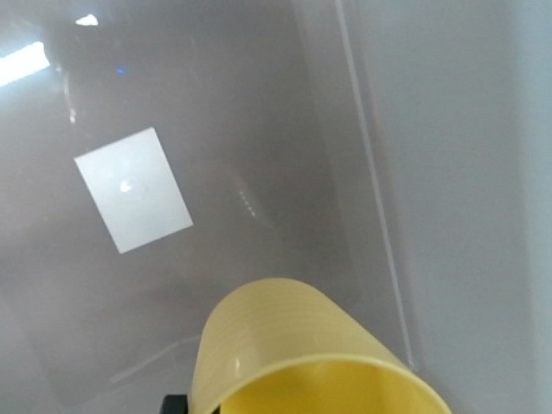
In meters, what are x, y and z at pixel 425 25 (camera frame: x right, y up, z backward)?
(0.062, 0.075, -0.229)

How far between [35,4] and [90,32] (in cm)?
2.2

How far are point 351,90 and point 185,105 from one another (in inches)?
2.80

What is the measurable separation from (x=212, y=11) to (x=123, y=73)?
42 mm

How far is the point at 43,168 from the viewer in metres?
0.204

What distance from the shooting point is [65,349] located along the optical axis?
0.748 feet

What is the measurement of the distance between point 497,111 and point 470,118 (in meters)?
0.013

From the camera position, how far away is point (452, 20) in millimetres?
231

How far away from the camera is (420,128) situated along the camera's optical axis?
241 mm

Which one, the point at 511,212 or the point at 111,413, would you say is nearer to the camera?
the point at 111,413

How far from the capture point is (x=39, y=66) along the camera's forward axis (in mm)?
194

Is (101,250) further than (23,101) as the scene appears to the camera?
Yes

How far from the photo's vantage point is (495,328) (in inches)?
11.14

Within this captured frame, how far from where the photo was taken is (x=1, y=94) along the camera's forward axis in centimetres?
19.3

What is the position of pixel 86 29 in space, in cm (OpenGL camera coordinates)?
(-7.3, 6.8, -19.5)

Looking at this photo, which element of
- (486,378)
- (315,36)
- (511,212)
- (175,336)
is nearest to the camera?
(315,36)

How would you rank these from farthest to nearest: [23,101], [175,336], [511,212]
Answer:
1. [511,212]
2. [175,336]
3. [23,101]

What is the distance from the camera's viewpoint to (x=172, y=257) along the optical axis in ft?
0.749

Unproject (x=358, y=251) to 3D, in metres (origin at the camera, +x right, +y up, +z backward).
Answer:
(0.039, -0.022, -0.251)

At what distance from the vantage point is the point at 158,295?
0.760 ft

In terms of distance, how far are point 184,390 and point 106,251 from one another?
0.276 ft

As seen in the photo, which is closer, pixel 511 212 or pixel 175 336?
pixel 175 336

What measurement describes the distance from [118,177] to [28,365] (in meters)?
0.101
